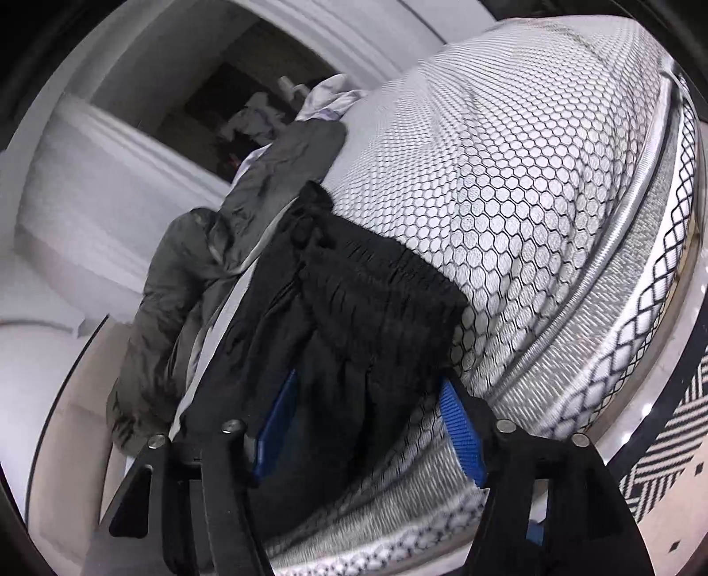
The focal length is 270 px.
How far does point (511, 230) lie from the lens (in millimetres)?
112

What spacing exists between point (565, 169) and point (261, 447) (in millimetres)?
172

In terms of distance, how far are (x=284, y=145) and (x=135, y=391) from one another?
3.542 feet

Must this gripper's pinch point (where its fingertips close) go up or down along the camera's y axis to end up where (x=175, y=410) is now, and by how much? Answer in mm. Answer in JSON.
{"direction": "down", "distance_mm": 370}

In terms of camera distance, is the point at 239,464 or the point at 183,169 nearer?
the point at 239,464

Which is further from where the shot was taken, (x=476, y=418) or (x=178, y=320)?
(x=178, y=320)

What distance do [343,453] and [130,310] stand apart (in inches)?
102.73

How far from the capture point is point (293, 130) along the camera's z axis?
88.6 cm

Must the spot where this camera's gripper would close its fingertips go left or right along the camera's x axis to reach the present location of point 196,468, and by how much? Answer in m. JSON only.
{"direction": "left", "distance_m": 0.052}

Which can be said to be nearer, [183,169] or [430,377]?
[430,377]

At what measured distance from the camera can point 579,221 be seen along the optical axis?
0.288 ft

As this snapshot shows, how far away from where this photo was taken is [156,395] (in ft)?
2.464

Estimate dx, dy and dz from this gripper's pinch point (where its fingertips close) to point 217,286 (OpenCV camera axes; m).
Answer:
(-0.464, -0.090, 0.660)

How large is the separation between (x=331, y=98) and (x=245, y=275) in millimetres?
990

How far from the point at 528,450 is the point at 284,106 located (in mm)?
4098

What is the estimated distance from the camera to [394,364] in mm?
120

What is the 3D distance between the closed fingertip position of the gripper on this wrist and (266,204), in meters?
0.714

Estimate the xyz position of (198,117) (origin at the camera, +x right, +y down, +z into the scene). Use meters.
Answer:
(-2.411, -2.721, 2.762)

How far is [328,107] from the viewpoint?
99.2 cm

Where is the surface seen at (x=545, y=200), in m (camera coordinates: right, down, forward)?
(0.086, -0.048, 0.100)

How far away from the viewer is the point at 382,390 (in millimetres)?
121

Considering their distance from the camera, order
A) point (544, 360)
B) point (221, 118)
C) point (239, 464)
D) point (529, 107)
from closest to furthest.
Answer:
point (239, 464) < point (544, 360) < point (529, 107) < point (221, 118)

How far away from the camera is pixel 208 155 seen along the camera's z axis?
2.782 meters

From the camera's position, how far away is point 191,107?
8.713ft

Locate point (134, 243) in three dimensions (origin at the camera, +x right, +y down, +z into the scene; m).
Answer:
(-1.845, -0.477, 1.600)

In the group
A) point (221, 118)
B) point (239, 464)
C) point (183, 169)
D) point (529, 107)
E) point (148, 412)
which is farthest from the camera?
point (221, 118)

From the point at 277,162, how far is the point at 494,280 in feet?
3.107
